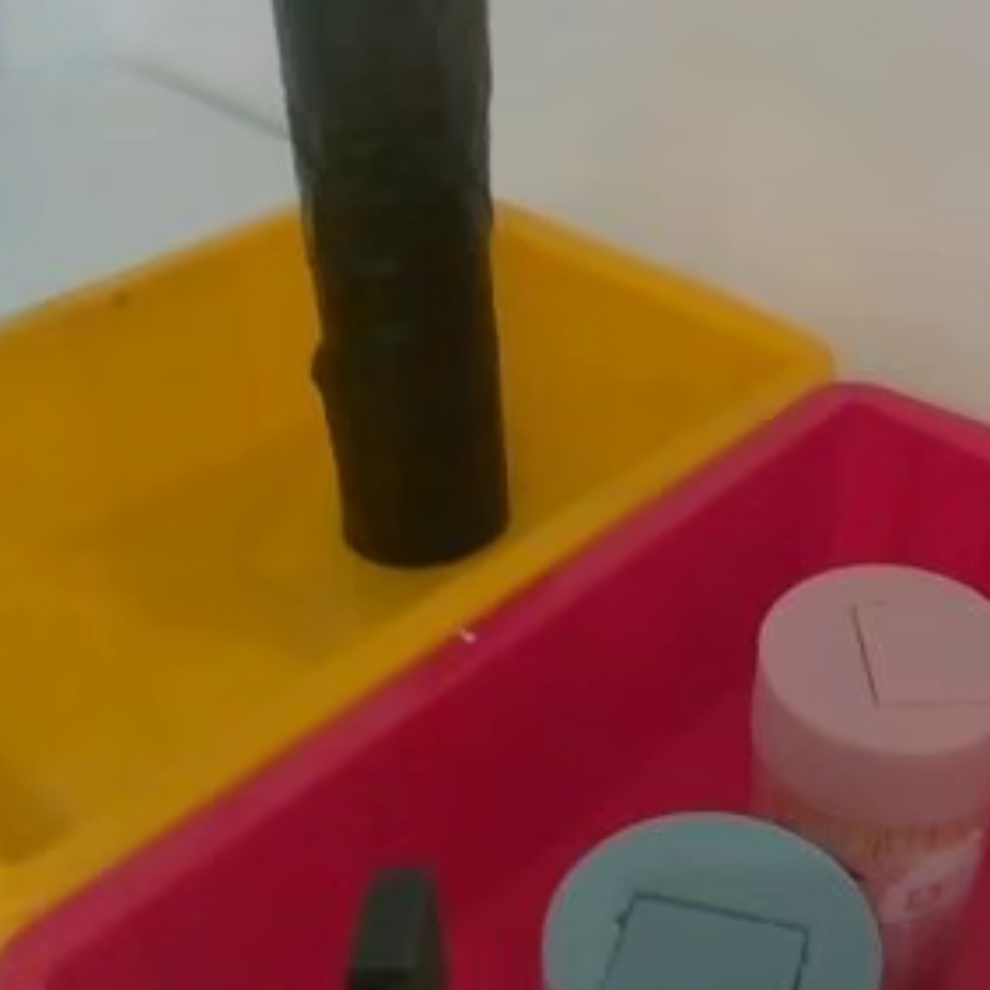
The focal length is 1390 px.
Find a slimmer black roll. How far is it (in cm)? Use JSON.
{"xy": [376, 12], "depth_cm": 29.4}
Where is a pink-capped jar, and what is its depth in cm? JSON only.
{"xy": [890, 673], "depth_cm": 24.9}
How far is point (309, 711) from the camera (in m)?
0.257
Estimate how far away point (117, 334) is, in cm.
38.4
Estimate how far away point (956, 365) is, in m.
0.459
